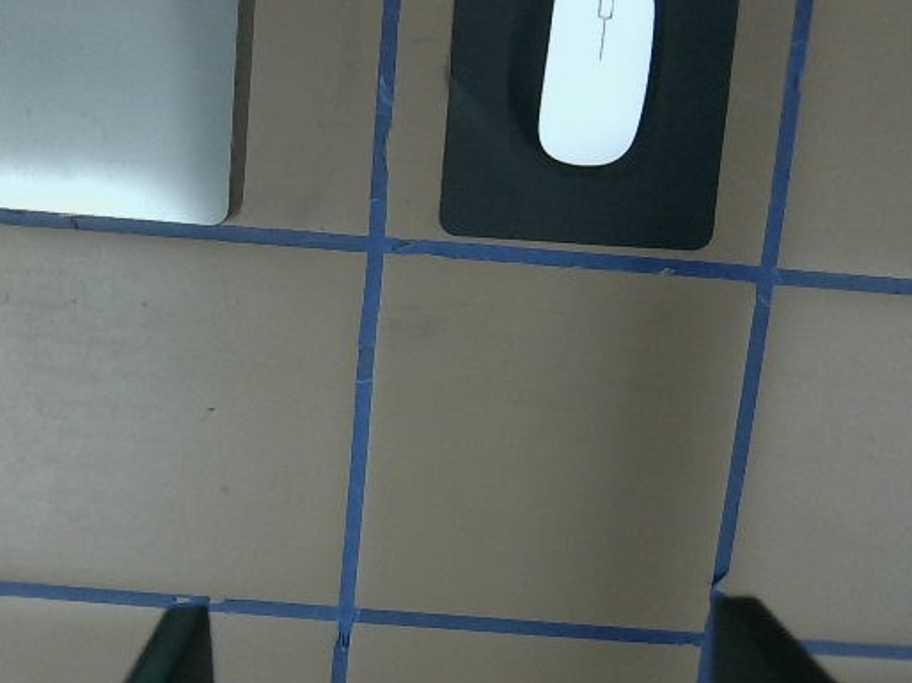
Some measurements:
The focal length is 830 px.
Question: Move the jaws to point at the mouse: how far each way?
Answer: 10.2 centimeters right, 19.2 centimeters up

Question: what depth is the mouse at
Answer: 45.9 centimeters

